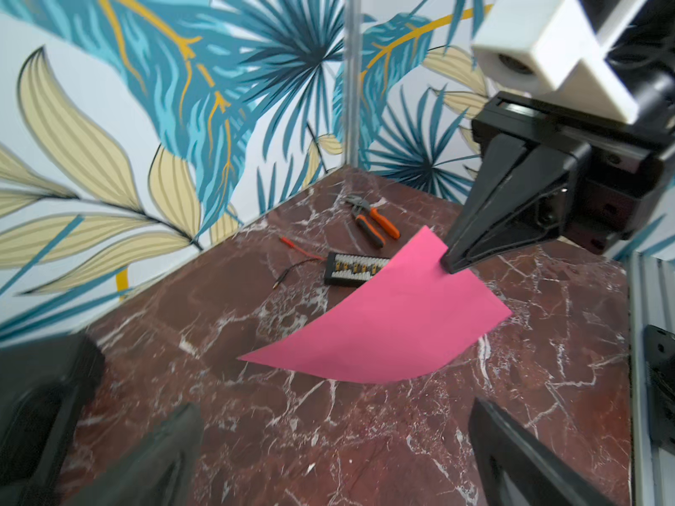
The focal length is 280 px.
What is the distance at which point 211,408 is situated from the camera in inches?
14.64

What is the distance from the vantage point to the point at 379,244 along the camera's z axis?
23.38 inches

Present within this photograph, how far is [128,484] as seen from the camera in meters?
0.065

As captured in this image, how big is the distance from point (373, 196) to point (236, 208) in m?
0.350

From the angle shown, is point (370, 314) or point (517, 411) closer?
point (370, 314)

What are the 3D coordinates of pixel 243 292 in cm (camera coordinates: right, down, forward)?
(-17.2, 6.8, 51.4)

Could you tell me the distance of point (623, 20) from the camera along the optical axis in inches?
4.22

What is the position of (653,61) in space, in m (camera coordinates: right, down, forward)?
(0.173, -0.099, 0.157)

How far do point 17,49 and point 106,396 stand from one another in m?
0.411

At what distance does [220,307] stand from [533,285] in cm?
57.6

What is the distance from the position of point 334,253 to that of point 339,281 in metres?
0.066

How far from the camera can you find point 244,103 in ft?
1.905

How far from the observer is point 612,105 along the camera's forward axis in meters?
0.133

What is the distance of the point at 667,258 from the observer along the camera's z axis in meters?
0.586

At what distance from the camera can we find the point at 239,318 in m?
0.472

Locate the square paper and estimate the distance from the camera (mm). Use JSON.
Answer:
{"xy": [377, 324], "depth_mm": 211}

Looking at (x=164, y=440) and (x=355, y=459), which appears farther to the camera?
(x=355, y=459)

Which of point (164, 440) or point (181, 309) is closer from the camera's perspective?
point (164, 440)
